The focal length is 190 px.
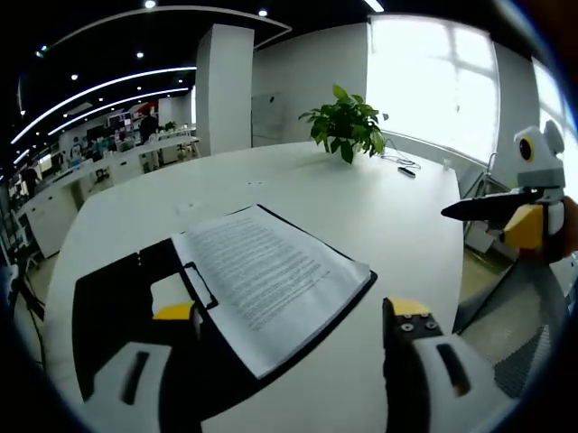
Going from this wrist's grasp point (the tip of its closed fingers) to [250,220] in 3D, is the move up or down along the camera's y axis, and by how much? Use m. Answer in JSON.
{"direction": "up", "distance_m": 0.051}

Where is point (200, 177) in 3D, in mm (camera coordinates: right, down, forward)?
(-342, -149, 648)

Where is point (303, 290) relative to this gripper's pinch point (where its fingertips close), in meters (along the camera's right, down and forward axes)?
(0.013, 0.037, 0.116)

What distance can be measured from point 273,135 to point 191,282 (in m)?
3.395

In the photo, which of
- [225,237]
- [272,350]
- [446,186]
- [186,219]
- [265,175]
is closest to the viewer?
[272,350]

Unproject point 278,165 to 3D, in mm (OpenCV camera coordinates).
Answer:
(-52, -215, 776)

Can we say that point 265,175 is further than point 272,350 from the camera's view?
Yes

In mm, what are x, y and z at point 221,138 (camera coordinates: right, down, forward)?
(-1033, -1168, 2534)

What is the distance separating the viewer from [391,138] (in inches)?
76.99

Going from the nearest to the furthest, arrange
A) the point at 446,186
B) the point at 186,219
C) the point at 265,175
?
the point at 186,219
the point at 265,175
the point at 446,186

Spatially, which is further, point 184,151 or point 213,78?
point 184,151

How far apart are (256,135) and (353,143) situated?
3201 mm

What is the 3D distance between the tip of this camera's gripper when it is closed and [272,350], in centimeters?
9.5

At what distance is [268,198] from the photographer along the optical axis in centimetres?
49.8

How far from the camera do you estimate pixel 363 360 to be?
0.154 metres

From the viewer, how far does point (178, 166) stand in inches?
32.04

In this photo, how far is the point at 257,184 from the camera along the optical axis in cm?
58.0

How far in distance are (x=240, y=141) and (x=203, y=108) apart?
0.818 m

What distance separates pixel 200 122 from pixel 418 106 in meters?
3.021

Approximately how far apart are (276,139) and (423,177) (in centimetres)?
288.4

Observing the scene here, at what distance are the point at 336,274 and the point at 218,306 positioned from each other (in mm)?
165

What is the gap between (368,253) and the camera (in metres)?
0.314

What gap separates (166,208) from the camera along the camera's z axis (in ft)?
1.426

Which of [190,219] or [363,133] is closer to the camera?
[190,219]

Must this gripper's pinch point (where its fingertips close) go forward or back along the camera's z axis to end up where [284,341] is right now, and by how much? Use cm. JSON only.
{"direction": "forward", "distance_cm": 5.6}

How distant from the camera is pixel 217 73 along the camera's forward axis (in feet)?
6.503

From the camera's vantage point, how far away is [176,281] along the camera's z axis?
235 millimetres
